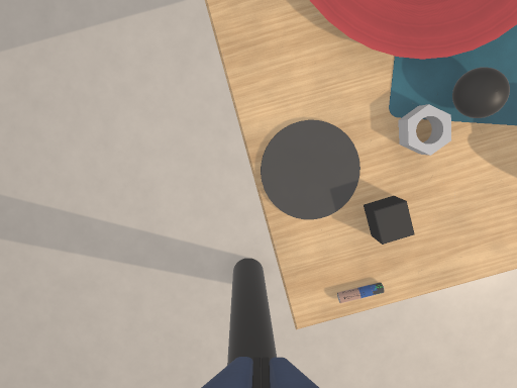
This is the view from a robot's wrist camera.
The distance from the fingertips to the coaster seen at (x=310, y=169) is 23.8 cm.
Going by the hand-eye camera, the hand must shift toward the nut up.
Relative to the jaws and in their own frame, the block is 11.2 cm to the right, 1.4 cm up and 20.6 cm forward.
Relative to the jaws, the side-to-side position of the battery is 9.5 cm to the right.
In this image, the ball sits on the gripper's right.
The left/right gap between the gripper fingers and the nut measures 15.8 cm to the right.
